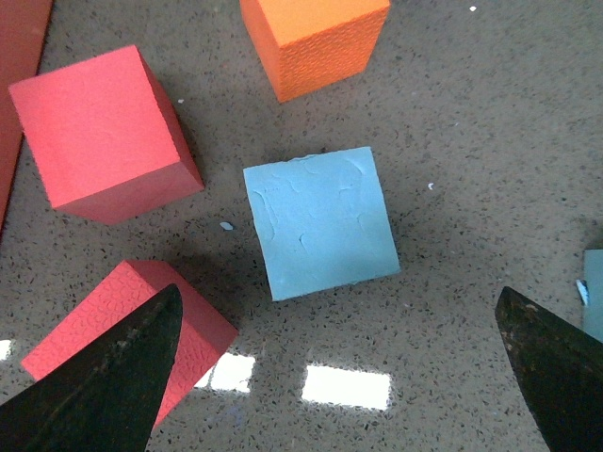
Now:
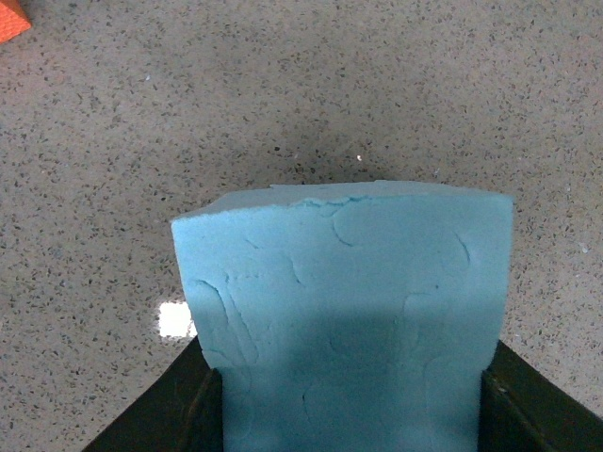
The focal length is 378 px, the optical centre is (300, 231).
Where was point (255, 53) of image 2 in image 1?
[548, 115]
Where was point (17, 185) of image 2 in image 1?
hidden
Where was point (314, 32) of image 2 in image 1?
[597, 103]
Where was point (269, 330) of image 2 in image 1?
moved
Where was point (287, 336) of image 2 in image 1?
moved
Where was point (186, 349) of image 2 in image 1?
on the gripper
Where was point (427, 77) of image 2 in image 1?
out of view
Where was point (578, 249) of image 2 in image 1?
out of view
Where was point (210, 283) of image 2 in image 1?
moved
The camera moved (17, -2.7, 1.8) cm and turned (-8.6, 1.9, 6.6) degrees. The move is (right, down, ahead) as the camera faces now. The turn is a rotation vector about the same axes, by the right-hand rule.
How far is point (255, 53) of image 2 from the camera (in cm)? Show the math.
Same point in image 1: (548, 115)
Lens distortion: small
With the camera's turn undone = (548, 115) rotated by (8.6, -1.9, -6.6) degrees = (527, 24)
Parallax in x = 527 − 255 = 272 px
Pixels from centre = 527 − 300 = 227 px
Depth = (focal length × move right − pixels from centre × move ahead) / parallax = (378 × 17 − 227 × 1.8) / 272 = (6426 − 408.6) / 272 = 6017.4 / 272 = 22.1 cm
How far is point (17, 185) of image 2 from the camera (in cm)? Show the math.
Same point in image 1: hidden, so can't triangulate
Depth by eye ≈ 20.2 cm
